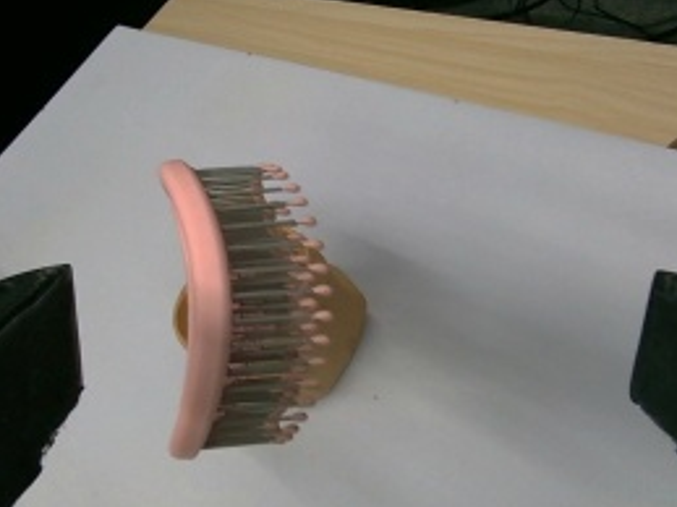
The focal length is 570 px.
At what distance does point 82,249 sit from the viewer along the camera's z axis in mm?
431

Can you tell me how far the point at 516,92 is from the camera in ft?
1.317

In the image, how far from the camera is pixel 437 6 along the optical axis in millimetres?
1480

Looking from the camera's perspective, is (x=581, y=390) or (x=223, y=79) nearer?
(x=581, y=390)

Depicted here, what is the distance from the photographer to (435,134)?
37.8 cm

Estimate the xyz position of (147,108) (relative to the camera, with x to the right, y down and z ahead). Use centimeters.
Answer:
(-17.2, -13.1, 49.7)

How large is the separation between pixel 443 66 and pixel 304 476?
1.017 ft

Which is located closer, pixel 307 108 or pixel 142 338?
pixel 142 338

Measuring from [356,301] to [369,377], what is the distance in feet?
0.137

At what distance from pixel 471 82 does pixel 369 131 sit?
88mm

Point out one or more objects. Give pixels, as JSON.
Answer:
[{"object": "pouch", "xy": [338, 320]}]

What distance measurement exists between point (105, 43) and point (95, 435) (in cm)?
42.1

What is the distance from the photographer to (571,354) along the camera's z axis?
283 mm

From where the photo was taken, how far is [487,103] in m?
0.405

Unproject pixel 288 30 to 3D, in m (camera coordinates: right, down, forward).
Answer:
(-0.047, -0.209, 0.524)

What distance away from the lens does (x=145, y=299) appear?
0.385 meters

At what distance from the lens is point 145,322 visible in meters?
0.375

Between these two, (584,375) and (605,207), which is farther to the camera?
(605,207)
